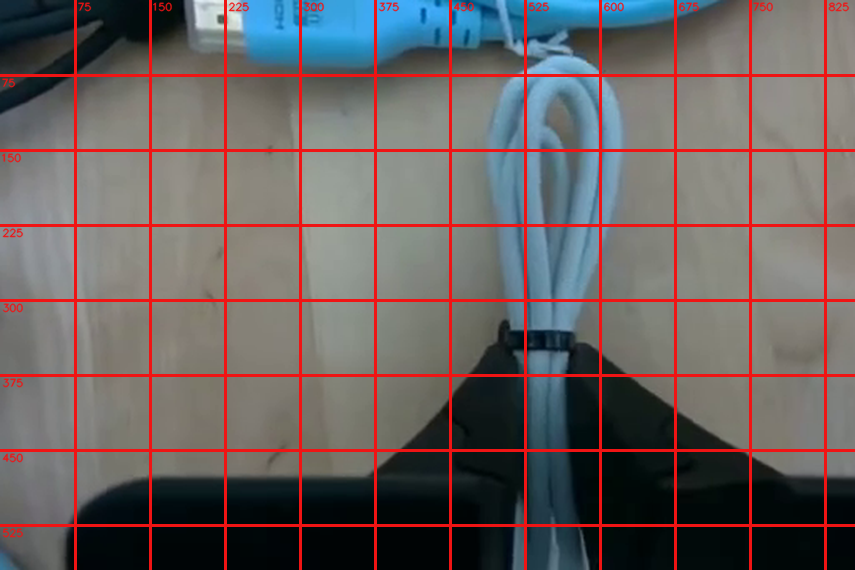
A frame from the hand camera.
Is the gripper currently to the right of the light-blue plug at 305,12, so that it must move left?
yes
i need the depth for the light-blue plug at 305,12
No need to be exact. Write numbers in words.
ten centimetres
